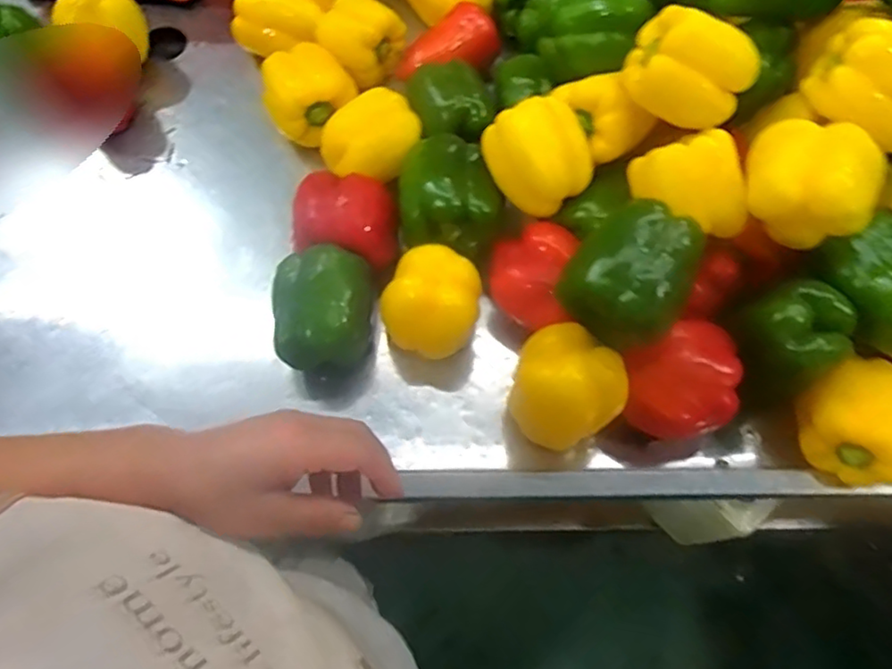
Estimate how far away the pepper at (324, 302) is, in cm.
58.5
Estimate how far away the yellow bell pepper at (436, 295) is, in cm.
57.5
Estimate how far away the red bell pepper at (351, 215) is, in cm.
61.9
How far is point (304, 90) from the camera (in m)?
0.643
